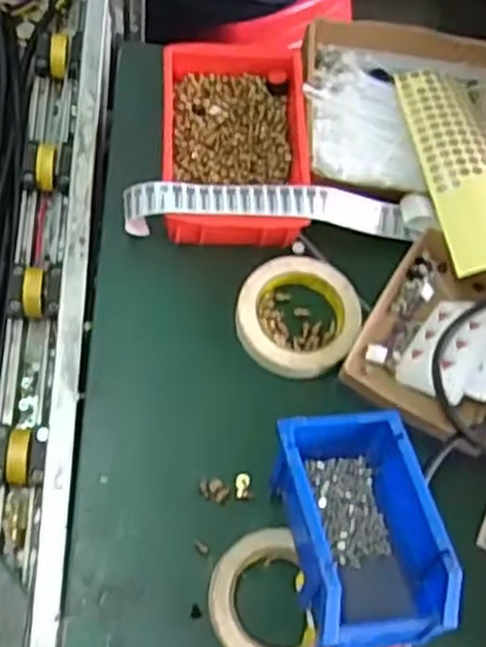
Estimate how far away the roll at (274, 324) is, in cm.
70.6
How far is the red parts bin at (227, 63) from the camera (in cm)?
75.1
